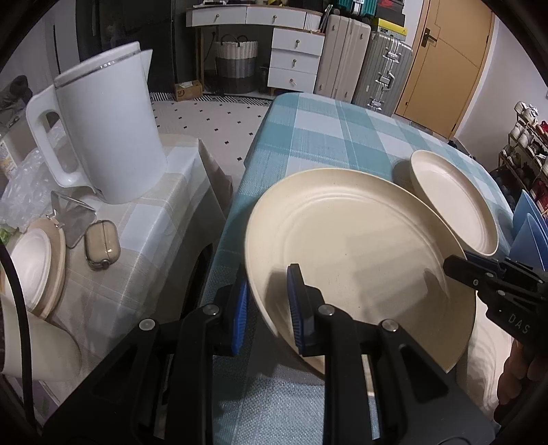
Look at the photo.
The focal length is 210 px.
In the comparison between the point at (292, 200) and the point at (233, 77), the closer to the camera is the point at (292, 200).
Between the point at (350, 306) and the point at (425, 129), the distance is 121 in.
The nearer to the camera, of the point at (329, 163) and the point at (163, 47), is the point at (329, 163).
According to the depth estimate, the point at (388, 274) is 6 in from the camera.
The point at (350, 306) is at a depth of 5 in.
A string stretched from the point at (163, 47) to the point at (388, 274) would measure 88 in.
